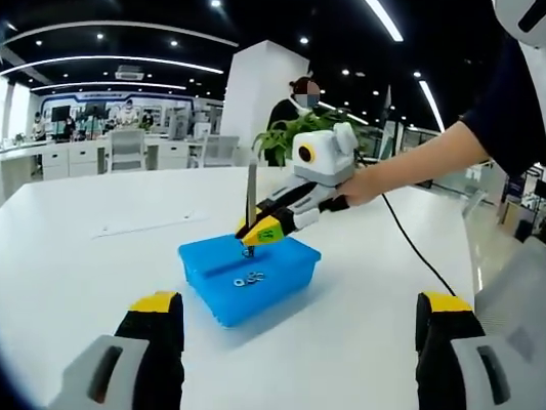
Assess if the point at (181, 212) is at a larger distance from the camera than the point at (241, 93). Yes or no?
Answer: No
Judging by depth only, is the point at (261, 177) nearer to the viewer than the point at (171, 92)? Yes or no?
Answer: Yes
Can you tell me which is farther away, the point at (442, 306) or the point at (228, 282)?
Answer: The point at (228, 282)
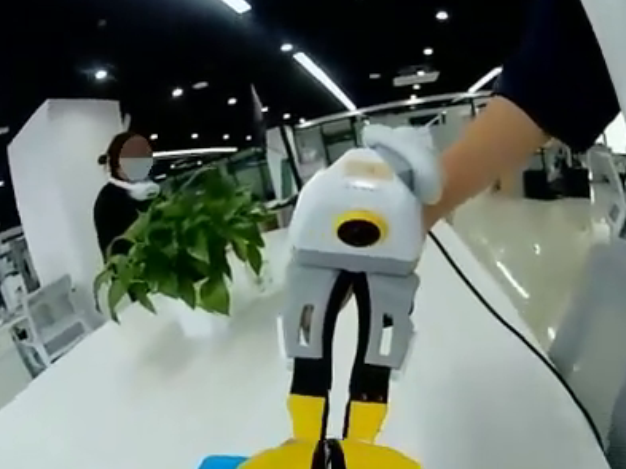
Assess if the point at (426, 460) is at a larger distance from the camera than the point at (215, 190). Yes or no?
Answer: No
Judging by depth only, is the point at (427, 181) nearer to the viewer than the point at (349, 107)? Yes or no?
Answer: Yes
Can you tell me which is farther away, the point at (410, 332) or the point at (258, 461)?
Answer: The point at (410, 332)
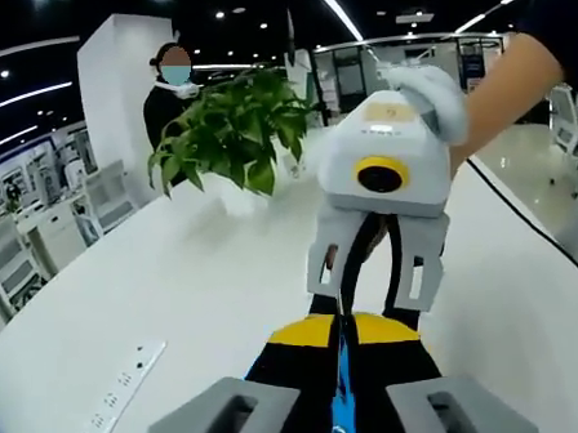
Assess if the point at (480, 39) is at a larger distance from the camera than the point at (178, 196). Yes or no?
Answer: Yes
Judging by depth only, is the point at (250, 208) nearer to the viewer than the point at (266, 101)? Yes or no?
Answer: No
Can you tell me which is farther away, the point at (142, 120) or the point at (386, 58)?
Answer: The point at (386, 58)
